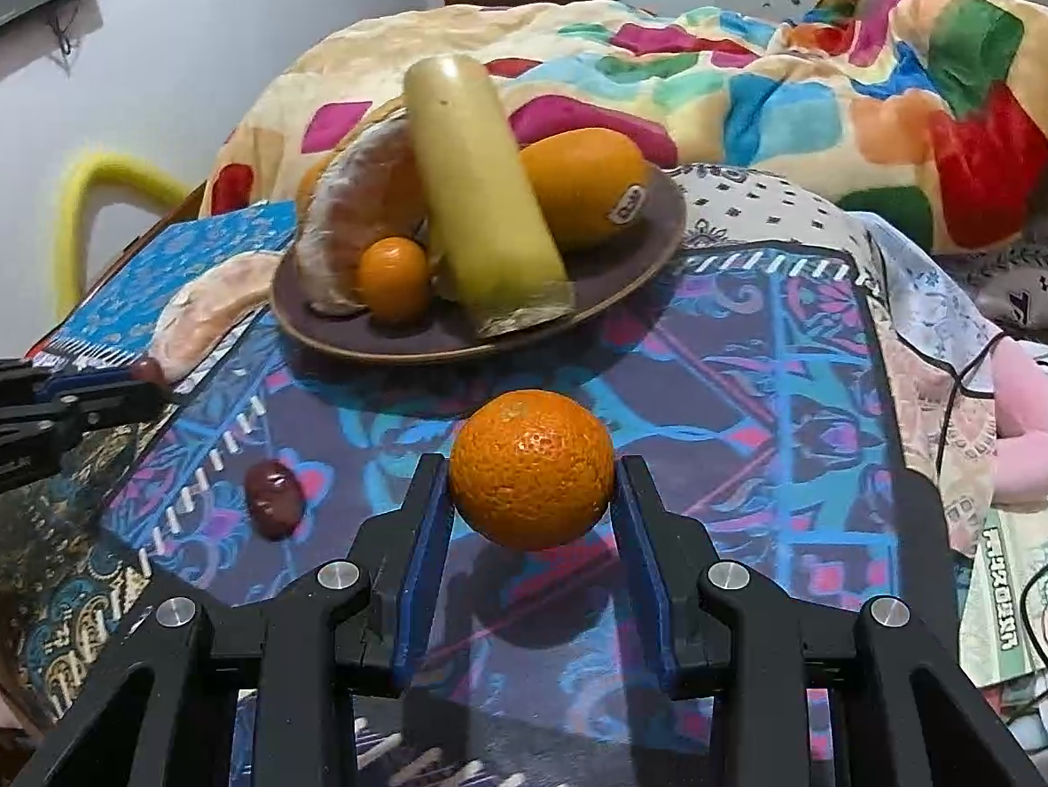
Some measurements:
Quick one: is the orange at <530, 462> under 2 cm wide?
no
What is the depth value of the dark oval fruit plate?
around 20.8 cm
